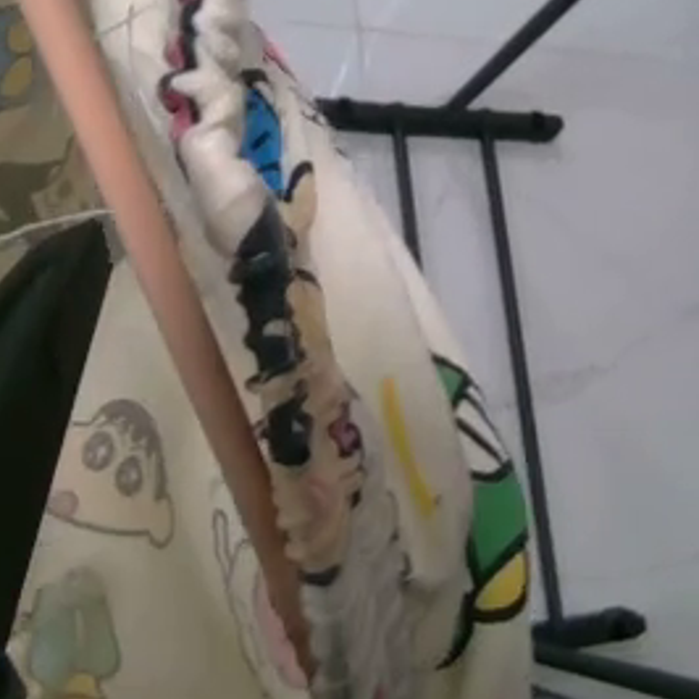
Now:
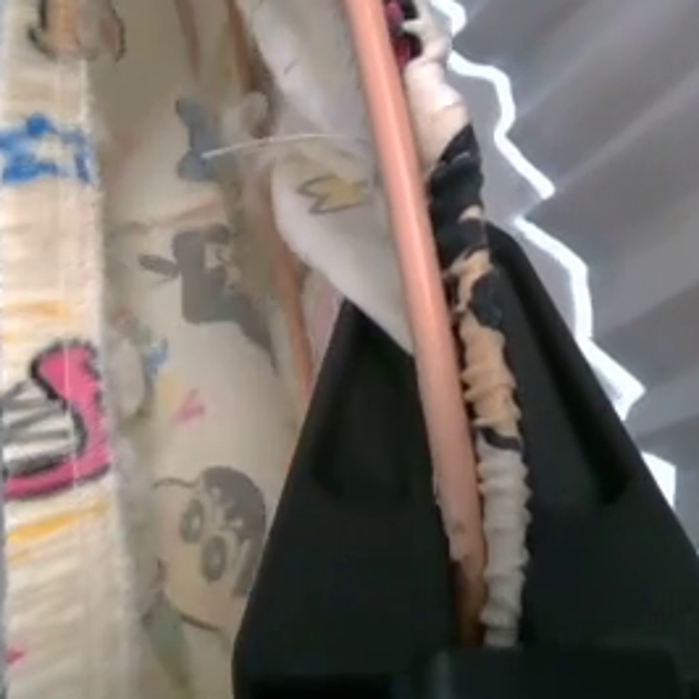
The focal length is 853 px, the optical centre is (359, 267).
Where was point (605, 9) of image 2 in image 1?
out of view
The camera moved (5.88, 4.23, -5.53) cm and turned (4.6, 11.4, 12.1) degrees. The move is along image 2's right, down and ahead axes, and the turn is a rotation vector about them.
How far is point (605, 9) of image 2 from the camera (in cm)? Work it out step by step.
Match in image 1: out of view, so can't triangulate
Depth by eye ≈ 130.3 cm
